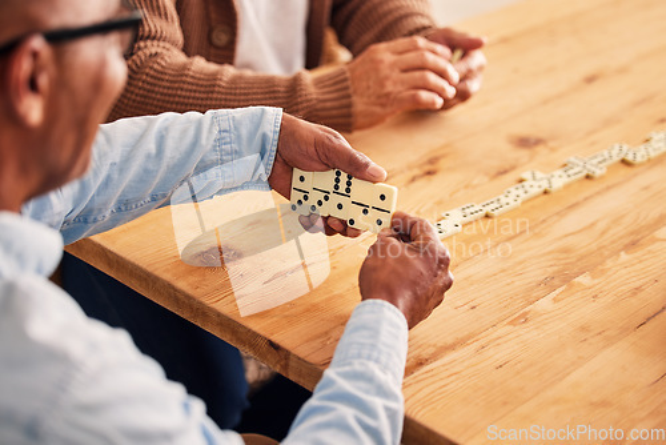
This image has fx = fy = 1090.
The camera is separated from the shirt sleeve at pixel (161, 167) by 1.084 metres.
